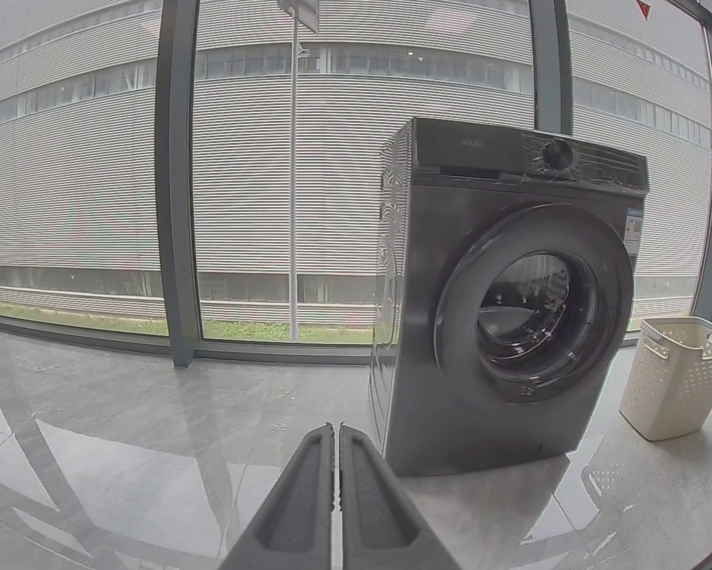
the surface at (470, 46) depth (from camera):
102.6 centimetres
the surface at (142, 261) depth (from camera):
118.3 centimetres
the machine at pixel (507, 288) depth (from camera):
66.3 centimetres
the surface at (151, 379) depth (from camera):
105.5 centimetres
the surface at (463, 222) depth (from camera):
55.8 centimetres
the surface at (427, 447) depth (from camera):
71.2 centimetres
